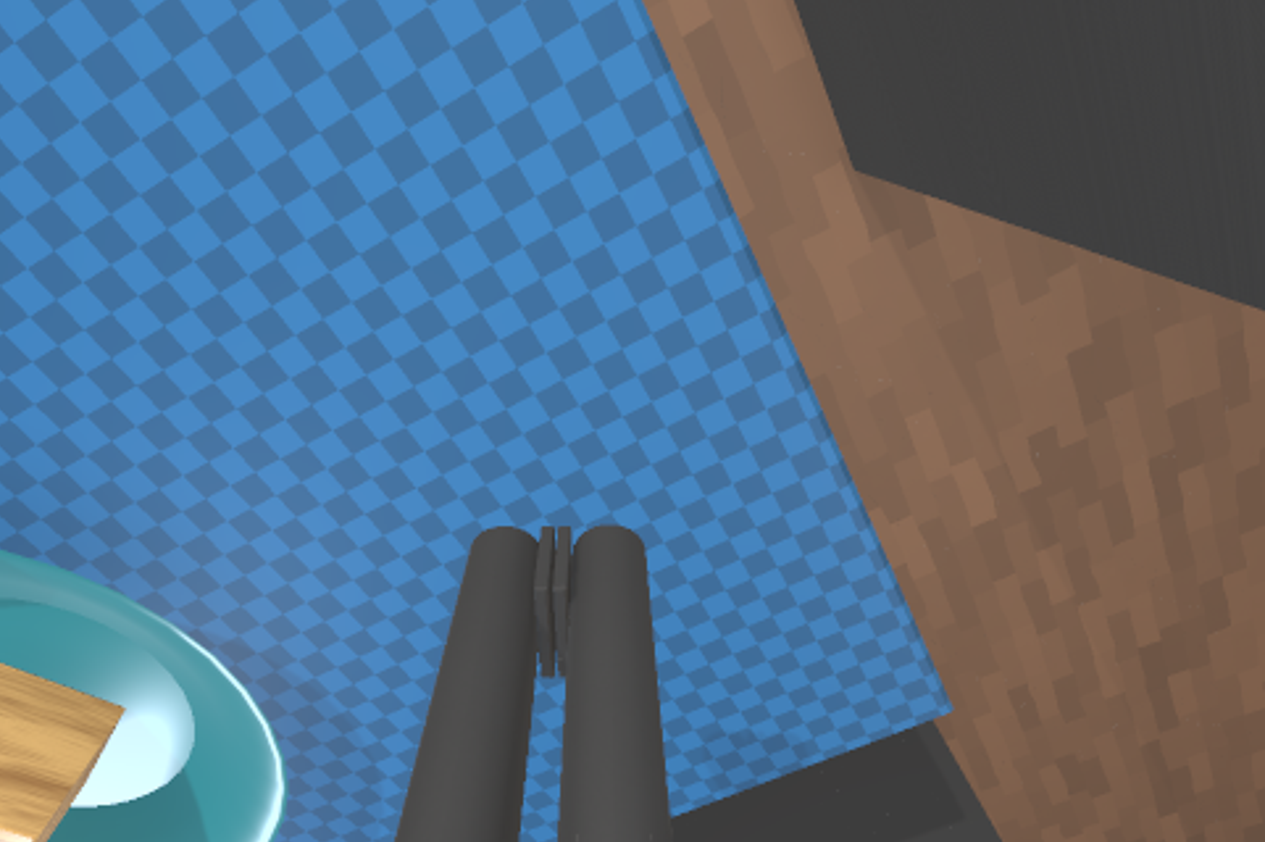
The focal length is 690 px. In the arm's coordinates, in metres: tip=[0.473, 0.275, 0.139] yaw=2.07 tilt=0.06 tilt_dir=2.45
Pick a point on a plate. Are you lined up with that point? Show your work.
Plate: pixel (164, 753)
Going straight down, the gripper lands at: (559, 401)
Gap right in the image ≈ -0.145 m
Gap up in the image ≈ -0.130 m
Image right, in the arm's axes = (cos(yaw), sin(yaw)) = (cos(2.07), sin(2.07)) = (-0.479, 0.878)
Image up, in the arm's axes = (-sin(yaw), cos(yaw)) = (-0.878, -0.479)
Move = gap right × image right + gap up × image up = -0.145 × (-0.479, 0.878) + (-0.130) × (-0.878, -0.479) = (0.184, -0.065) m
Goal = tip + move = (0.473, 0.275) + (0.184, -0.065) = (0.657, 0.210) m
Length of the move = √(0.184² + (-0.065)²) = 0.195 m
Lined up (within 0.02 m)? 0.195 ≥ 0.02, so no
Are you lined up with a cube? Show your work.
Cube: pixel (1, 777)
Going straight down, the gripper lands at: (559, 401)
Gap right in the image ≈ -0.165 m
Gap up in the image ≈ -0.096 m
Image right, in the arm's axes = (cos(yaw), sin(yaw)) = (cos(2.07), sin(2.07)) = (-0.479, 0.878)
Image up, in the arm's axes = (-sin(yaw), cos(yaw)) = (-0.878, -0.479)
Move = gap right × image right + gap up × image up = -0.165 × (-0.479, 0.878) + (-0.096) × (-0.878, -0.479) = (0.163, -0.099) m
Goal = tip + move = (0.473, 0.275) + (0.163, -0.099) = (0.636, 0.176) m
Length of the move = √(0.163² + (-0.099)²) = 0.191 m
Lined up (within 0.02 m)? 0.191 ≥ 0.02, so no
